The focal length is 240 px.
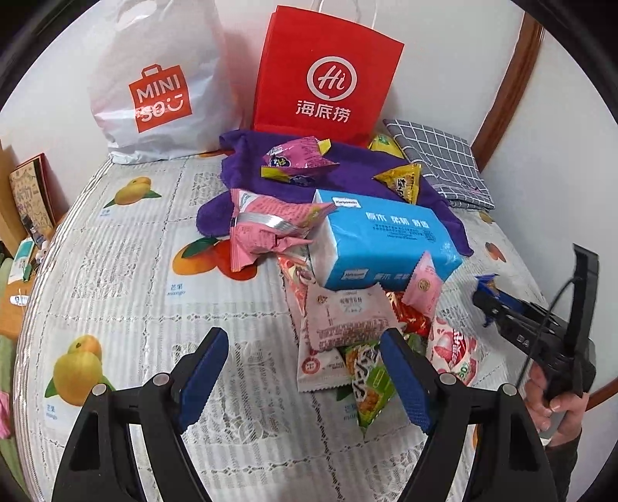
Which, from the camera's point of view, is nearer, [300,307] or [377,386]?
[377,386]

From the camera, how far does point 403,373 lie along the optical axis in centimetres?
8.3

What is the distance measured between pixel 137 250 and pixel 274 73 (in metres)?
0.320

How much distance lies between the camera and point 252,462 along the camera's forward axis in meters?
0.115

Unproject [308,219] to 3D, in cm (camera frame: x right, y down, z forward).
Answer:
(0.3, -3.9, 18.6)

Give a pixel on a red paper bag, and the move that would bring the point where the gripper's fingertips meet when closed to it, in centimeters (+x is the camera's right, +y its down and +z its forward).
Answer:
(328, 73), offset (3.9, -34.9, 15.7)

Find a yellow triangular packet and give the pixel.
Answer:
(402, 182)

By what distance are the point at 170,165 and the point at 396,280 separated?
352 mm

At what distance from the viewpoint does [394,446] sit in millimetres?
136

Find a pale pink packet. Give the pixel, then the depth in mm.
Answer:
[344,313], 175 mm

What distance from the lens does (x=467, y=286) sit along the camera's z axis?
27.7 centimetres

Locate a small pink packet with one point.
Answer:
(423, 284)

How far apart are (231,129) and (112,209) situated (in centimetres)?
23.2

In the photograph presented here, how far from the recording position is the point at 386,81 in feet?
1.008

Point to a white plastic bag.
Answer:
(155, 89)

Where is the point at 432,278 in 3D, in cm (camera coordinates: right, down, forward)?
(11.2, 0.9, 18.8)

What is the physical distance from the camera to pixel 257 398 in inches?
5.72

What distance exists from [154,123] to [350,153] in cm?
34.2

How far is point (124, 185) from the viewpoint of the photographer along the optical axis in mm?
253

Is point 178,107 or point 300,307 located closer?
point 300,307

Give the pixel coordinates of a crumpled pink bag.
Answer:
[270, 228]

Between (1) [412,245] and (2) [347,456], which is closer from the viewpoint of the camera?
(2) [347,456]

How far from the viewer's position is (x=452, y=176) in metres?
0.464
